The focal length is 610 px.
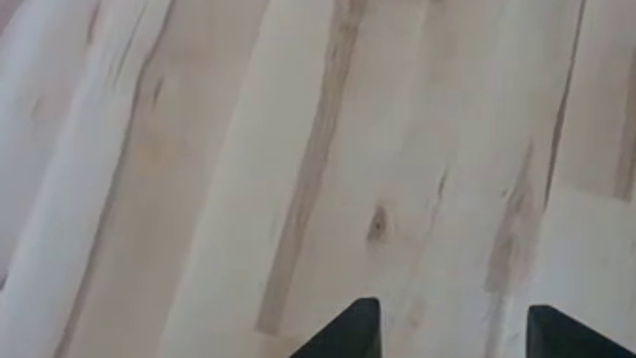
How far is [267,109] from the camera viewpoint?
1.125 feet

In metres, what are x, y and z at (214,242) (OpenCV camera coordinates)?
(-0.052, 0.034, 0.326)

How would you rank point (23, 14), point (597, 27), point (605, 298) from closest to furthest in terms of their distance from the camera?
1. point (605, 298)
2. point (597, 27)
3. point (23, 14)

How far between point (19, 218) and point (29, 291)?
4.0 centimetres

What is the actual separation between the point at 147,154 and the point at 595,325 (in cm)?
25.2

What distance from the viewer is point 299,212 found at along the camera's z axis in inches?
12.77

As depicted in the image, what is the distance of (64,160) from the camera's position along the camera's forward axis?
34.9 centimetres

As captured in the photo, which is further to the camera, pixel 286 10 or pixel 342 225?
pixel 286 10

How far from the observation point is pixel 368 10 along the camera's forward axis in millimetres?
352

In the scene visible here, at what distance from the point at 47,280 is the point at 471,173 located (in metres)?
0.227

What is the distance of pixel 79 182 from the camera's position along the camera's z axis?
0.345 meters

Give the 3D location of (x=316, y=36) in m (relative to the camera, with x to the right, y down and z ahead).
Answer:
(0.000, -0.080, 0.352)

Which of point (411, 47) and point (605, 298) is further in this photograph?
point (411, 47)

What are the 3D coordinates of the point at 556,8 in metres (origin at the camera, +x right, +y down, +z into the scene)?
(0.136, -0.098, 0.338)

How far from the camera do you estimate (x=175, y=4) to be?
1.208 feet

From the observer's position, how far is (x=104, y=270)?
329 millimetres

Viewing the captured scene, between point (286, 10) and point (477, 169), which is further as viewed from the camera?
point (286, 10)

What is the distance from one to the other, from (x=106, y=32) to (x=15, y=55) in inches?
2.01

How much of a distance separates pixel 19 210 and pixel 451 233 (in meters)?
0.228

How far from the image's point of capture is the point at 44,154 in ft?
1.154

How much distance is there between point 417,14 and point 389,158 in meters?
0.087

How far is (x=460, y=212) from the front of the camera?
313mm

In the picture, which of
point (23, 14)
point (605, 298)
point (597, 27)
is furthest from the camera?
point (23, 14)
